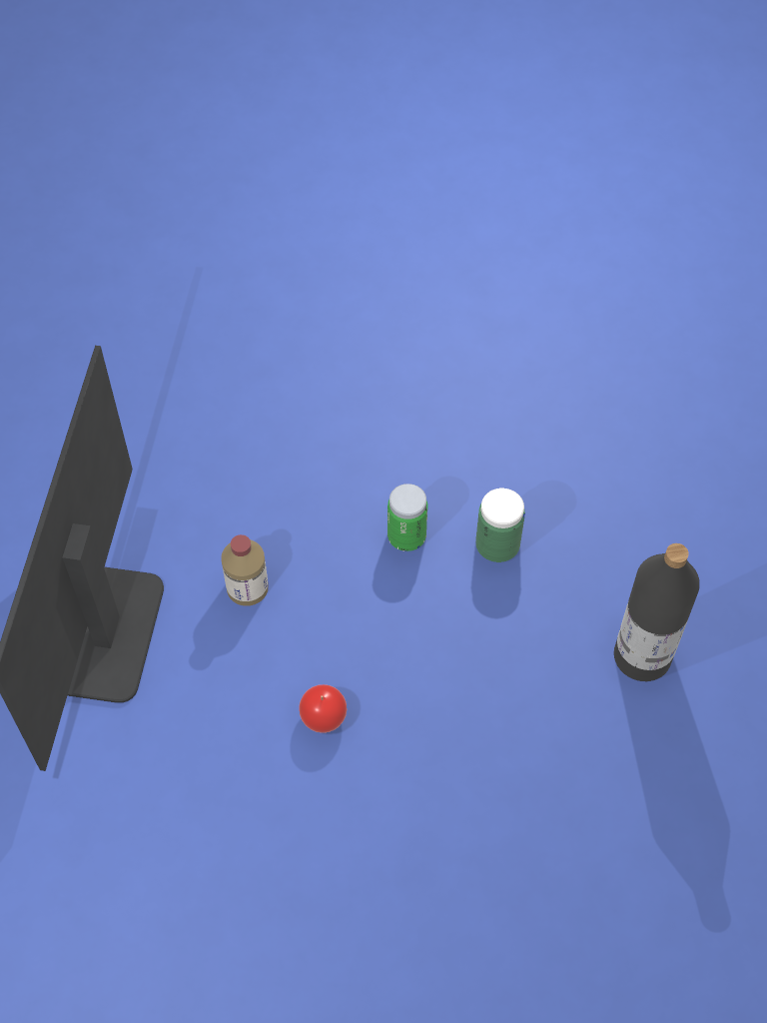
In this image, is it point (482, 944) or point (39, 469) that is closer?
point (482, 944)

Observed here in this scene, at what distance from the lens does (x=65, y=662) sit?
2.12 m

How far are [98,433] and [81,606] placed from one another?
25.2 centimetres

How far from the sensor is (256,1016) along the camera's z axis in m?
1.99

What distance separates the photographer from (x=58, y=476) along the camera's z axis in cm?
197.4

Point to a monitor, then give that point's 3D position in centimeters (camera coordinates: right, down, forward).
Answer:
(70,584), at (-43.9, 10.3, 209.4)

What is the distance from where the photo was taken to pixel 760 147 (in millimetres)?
2824

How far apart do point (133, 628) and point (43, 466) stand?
350mm

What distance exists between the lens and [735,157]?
9.219ft

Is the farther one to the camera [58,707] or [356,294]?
[356,294]

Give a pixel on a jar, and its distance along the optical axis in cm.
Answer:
(499, 524), 225.4 cm

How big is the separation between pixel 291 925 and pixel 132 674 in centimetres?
44.9

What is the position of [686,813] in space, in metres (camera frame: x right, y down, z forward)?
(0.433, 0.432, 2.136)

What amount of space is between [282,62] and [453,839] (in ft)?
5.28

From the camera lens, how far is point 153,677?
224.6cm

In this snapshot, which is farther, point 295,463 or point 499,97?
point 499,97

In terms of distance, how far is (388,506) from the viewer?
7.529 ft

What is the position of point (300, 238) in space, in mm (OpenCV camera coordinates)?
(-151, -494, 2703)

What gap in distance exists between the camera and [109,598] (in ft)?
7.26
